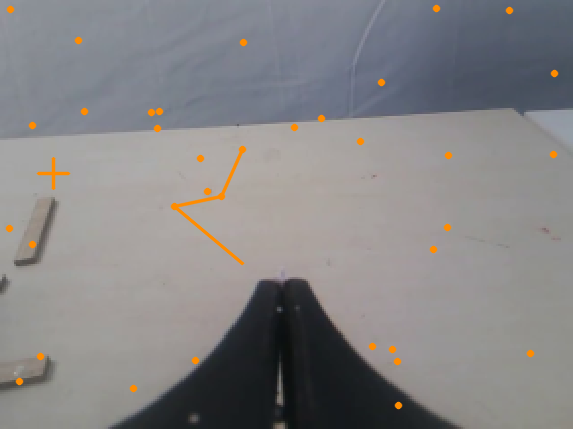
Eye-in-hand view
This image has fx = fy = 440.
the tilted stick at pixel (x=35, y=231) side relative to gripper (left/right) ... left
